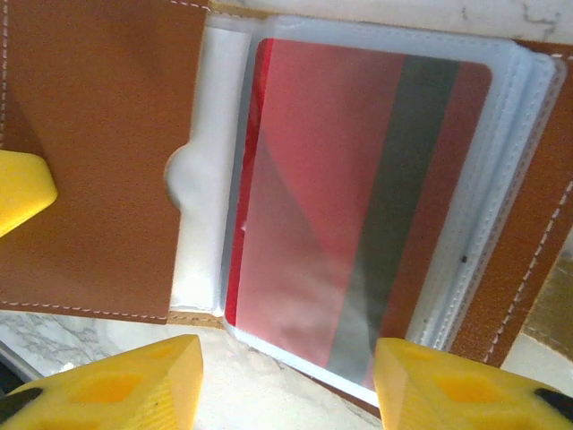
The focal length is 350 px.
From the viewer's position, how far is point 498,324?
8.2cm

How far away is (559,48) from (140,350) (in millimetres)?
110

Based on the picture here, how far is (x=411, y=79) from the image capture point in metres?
0.075

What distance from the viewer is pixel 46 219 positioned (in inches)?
4.33

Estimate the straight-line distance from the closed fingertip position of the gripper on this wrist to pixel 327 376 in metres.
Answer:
0.017

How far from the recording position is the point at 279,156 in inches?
3.55

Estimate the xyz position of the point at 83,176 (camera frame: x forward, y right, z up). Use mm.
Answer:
(108, -62, 13)

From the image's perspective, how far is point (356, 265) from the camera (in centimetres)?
8.9

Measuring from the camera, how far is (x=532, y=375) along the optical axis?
0.089 meters

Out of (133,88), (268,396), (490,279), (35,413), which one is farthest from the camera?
(268,396)

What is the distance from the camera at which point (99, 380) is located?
70mm

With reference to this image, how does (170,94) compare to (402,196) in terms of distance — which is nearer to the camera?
(402,196)

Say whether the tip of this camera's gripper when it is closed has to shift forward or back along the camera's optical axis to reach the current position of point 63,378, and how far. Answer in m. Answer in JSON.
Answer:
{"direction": "back", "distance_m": 0.026}

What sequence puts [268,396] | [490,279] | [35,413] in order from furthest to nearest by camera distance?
1. [268,396]
2. [490,279]
3. [35,413]

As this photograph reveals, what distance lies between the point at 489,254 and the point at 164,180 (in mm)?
91

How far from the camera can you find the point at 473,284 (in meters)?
0.081

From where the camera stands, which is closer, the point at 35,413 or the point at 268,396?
the point at 35,413

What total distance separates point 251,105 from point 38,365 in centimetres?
22.2

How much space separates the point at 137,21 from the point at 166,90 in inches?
0.77

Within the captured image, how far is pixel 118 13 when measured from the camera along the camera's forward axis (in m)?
0.097

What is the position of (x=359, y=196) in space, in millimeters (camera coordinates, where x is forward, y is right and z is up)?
(84, 18, 5)

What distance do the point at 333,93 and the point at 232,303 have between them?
6.7cm

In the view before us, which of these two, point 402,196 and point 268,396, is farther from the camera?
point 268,396

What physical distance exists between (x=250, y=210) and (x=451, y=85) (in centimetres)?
5.7

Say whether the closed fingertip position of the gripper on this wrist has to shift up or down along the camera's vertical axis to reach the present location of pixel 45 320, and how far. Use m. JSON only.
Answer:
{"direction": "down", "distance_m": 0.022}

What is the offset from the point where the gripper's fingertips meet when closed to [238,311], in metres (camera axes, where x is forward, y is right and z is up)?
(0.015, -0.015, 0.007)

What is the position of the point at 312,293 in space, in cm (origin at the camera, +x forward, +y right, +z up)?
(9.6, 0.7, -2.1)
